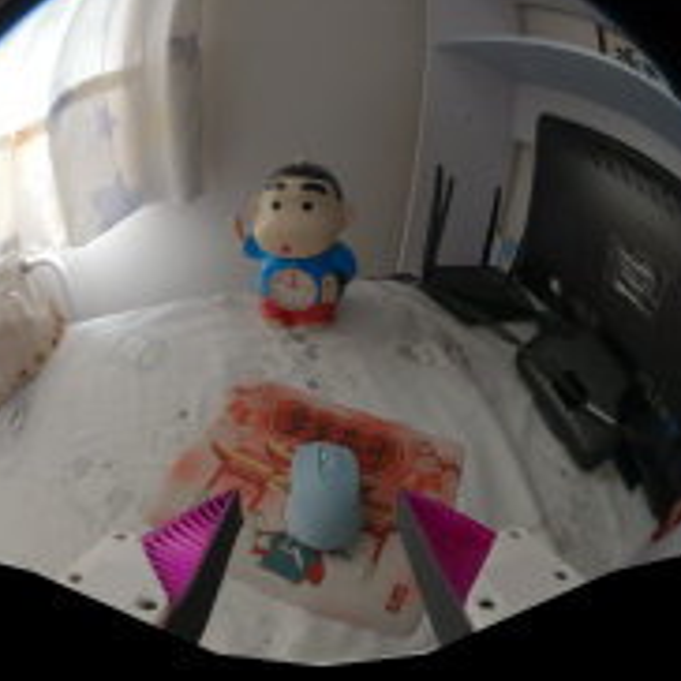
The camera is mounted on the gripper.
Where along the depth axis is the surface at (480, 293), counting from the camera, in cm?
52.9 centimeters or so.

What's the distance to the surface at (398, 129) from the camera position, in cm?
Maybe 58.3 centimeters.

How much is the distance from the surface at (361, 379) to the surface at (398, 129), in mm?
Close to 548 millimeters.

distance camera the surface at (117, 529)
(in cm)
Looks like 20.5 centimeters.

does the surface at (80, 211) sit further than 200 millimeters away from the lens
Yes.

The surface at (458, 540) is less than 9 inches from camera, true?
Yes.

